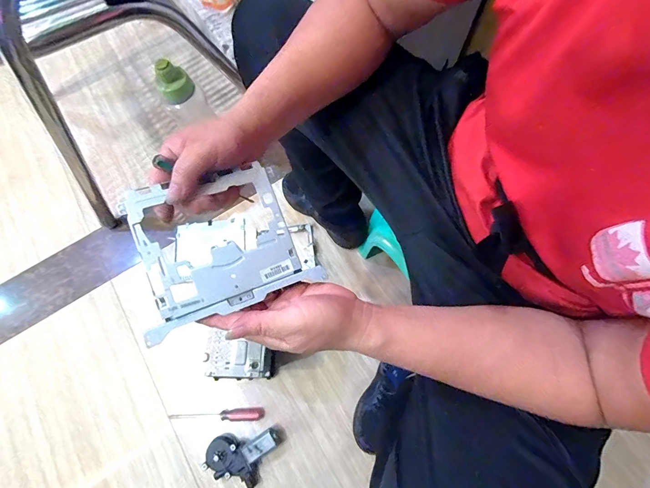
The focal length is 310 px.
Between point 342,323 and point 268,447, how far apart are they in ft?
1.67

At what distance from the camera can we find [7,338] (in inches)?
29.93

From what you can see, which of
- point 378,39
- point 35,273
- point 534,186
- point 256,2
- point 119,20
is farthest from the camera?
point 35,273

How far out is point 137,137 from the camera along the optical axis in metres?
0.94

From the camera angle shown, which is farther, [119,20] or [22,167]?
[22,167]

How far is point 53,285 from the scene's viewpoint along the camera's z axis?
0.79m

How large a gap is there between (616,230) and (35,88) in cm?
82.0

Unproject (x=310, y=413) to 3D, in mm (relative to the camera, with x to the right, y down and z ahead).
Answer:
(-32, 366, 679)

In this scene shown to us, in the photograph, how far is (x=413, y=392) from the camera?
37.2cm

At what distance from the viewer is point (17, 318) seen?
76.8cm

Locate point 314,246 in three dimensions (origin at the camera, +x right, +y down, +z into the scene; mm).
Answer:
(-27, 7, 781)

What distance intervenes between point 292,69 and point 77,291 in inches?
31.47

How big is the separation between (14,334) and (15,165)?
1.671ft

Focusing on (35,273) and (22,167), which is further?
(22,167)

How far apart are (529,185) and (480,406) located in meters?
0.21

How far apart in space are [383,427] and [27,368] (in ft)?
2.71

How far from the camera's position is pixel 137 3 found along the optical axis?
568mm

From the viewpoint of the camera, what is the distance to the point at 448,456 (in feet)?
0.94

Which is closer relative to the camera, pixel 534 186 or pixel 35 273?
pixel 534 186

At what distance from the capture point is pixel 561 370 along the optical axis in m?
0.26

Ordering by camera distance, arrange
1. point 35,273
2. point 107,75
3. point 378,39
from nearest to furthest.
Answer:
point 378,39 < point 35,273 < point 107,75

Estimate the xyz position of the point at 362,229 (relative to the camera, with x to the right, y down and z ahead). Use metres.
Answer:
(0.087, -0.034, 0.727)

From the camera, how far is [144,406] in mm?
684
